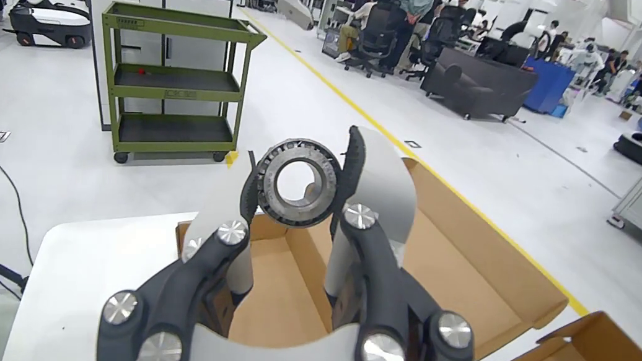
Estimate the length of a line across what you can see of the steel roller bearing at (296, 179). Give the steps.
True span ~ 3.5 cm
Endpoints: (286, 225), (305, 140)
Span in the image = sqrt((305 - 286)**2 + (225 - 140)**2) = 87 px
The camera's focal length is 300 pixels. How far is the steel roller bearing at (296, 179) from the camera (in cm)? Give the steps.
Distance = focal length * true span / span in the image = 300 * 3.5 / 87 = 12.1 cm
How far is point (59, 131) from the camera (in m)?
1.69
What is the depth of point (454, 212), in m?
0.49
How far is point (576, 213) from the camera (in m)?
2.03
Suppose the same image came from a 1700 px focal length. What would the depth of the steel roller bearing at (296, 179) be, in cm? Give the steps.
Distance = focal length * true span / span in the image = 1700 * 3.5 / 87 = 68.4 cm
